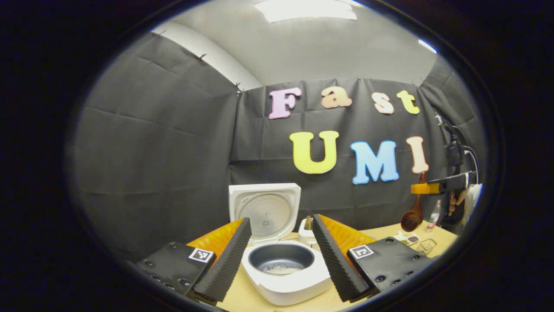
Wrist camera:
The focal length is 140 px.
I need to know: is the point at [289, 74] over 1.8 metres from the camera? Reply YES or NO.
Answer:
YES
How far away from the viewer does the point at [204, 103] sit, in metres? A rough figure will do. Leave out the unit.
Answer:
0.87
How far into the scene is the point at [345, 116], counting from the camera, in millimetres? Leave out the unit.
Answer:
932
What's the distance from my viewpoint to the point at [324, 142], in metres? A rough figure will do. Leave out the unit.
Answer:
0.95
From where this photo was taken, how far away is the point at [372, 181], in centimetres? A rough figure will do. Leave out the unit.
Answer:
77
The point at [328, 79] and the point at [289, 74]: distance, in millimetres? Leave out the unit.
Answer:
1876
